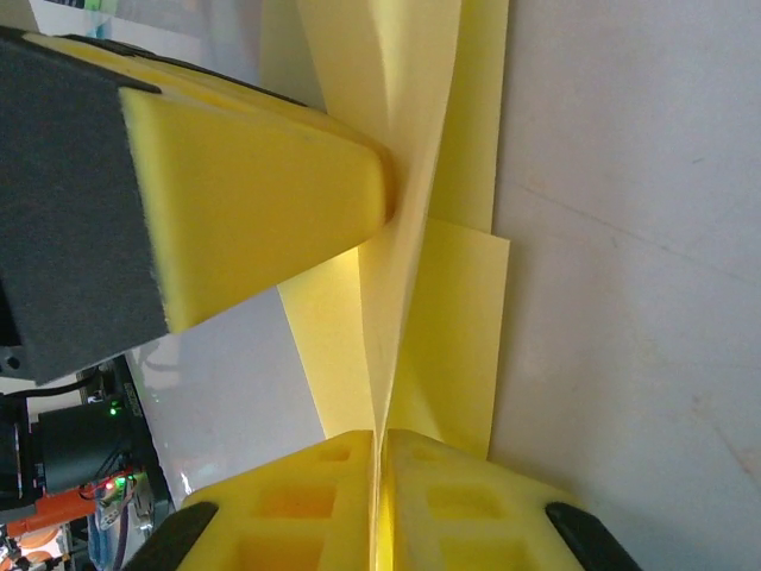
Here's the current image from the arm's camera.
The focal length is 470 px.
For a straight-on approach to the wings seen at (459,345), shift the end effector 1.4 cm to the right and 2.3 cm up.
